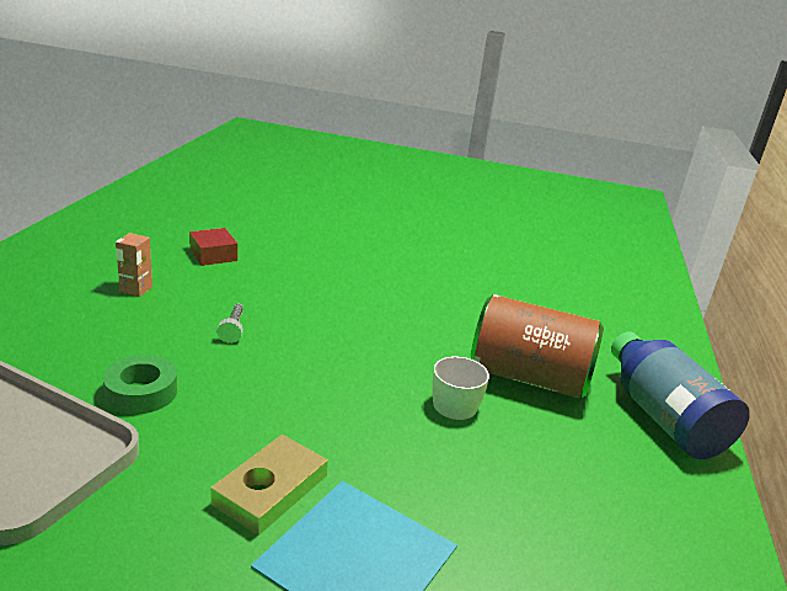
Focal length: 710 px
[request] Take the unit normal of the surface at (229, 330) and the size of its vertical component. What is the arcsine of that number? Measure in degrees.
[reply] 1°.
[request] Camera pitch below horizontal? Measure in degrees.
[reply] 28°.
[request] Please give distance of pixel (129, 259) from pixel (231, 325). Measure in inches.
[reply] 5.6 inches.
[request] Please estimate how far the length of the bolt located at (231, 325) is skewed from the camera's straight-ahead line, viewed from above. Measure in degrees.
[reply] 4°.
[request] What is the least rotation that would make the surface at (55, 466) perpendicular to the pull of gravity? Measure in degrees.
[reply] 0°.
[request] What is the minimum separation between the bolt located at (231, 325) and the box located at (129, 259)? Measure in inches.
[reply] 4.1 inches.
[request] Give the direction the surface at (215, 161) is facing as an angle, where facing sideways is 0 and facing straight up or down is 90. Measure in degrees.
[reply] 90°.
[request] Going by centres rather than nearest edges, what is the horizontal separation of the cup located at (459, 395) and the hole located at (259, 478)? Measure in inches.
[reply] 7.9 inches.
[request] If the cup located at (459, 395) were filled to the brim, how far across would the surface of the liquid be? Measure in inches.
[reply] 1.8 inches.
